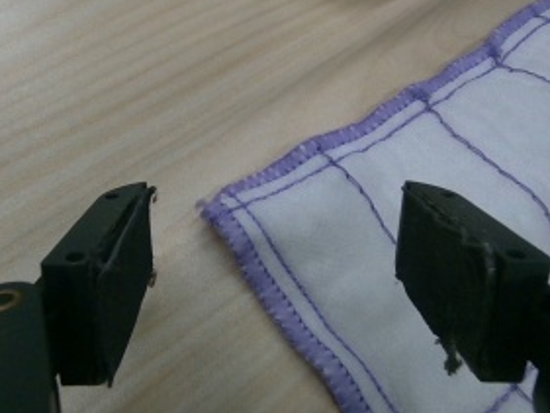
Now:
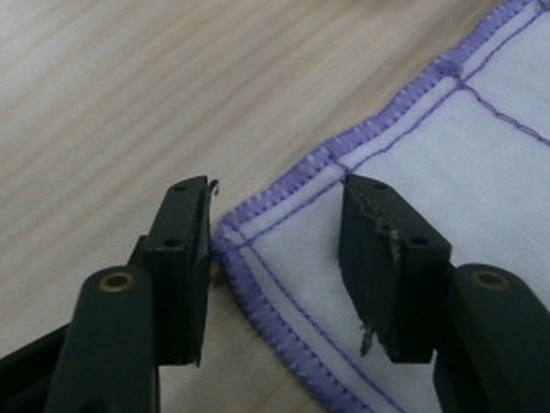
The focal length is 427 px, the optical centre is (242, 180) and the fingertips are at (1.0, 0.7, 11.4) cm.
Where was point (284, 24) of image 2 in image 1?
[269, 6]
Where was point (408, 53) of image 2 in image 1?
[365, 45]
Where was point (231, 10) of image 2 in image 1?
out of view
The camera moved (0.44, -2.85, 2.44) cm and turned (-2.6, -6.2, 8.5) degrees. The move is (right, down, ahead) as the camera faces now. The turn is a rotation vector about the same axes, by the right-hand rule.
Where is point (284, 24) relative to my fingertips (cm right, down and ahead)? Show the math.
In image 1: (269, 6)
Lens distortion: small
Corrected for the turn = (269, 6) rotated by (2.6, 6.2, -8.5) degrees = (288, -24)
Disparity in y = -24 - 24 = -48 px
Pixels from centre = -24 - 180 = -204 px
Depth = (focal length · move down - pixels from centre · move ahead) / disparity = (427 · (-2.85) - (-204) · 2.44) / (-48) = (-1216.95 - (-497.76)) / (-48) = -719.19 / (-48) = 15.0 cm
Right of the camera = (x - centre x) · depth / focal length = (284 - 242) · 15.0 / 427 = 1.5 cm
Down from the camera = (y - centre y) · depth / focal length = (24 - 180) · 15.0 / 427 = -5.5 cm
From the fingertips = (right, down, depth) - fingertips = (1.5, -5.5, 15.0) - (1.0, 0.7, 11.4) = (0.5, -6.2, 3.6) cm
Between the fingers? no
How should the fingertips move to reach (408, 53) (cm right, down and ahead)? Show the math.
In image 1: (365, 45)
Lens distortion: small
Corrected for the turn = (365, 45) rotated by (2.6, 6.2, -8.5) degrees = (395, -3)
Disparity in y = -3 - 53 = -56 px
Pixels from centre = -3 - 180 = -183 px
Depth = (focal length · move down - pixels from centre · move ahead) / disparity = (427 · (-2.85) - (-183) · 2.44) / (-56) = (-1216.95 - (-446.52)) / (-56) = -770.43 / (-56) = 13.8 cm
Right of the camera = (x - centre x) · depth / focal length = (408 - 242) · 13.8 / 427 = 5.4 cm
Down from the camera = (y - centre y) · depth / focal length = (53 - 180) · 13.8 / 427 = -4.1 cm
From the fingertips = (right, down, depth) - fingertips = (5.4, -4.1, 13.8) - (1.0, 0.7, 11.4) = (4.4, -4.8, 2.4) cm
Between the fingers? no
